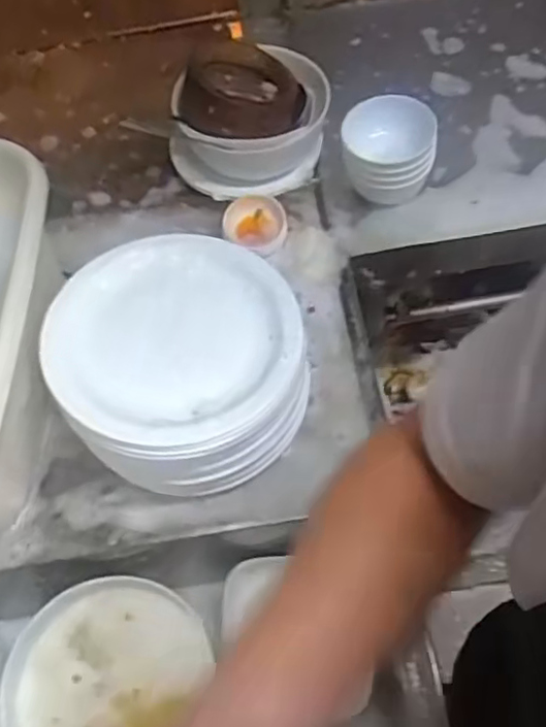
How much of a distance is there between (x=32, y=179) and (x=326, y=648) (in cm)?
49.3

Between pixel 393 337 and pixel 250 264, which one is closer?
pixel 250 264

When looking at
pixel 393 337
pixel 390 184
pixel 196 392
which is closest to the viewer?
pixel 196 392

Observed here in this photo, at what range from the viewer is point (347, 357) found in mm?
717

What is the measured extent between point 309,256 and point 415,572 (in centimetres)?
44.1

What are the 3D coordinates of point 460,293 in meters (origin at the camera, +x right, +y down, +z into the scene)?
(0.259, -0.097, 0.915)

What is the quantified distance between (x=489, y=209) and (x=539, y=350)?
55.0 centimetres

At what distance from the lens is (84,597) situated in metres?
0.671

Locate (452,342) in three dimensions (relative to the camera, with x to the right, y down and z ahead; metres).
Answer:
(0.308, -0.036, 1.146)

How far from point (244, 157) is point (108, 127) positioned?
1.001 feet

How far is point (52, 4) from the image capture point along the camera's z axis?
1.153 meters

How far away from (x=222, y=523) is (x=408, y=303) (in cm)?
42.4

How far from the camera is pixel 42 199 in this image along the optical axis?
63.3cm

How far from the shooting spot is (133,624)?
0.683 metres

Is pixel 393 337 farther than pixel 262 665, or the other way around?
pixel 393 337

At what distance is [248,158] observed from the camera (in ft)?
2.505

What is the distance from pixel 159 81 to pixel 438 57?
40.8 cm

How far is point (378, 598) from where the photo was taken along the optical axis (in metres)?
0.440

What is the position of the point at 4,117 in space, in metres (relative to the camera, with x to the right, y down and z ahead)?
(-0.392, -0.361, 0.986)

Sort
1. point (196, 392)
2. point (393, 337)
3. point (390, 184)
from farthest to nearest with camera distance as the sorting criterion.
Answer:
1. point (393, 337)
2. point (390, 184)
3. point (196, 392)

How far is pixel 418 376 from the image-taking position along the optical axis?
3.640 feet

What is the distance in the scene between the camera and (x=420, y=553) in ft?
1.464

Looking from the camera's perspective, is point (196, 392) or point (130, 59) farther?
point (130, 59)
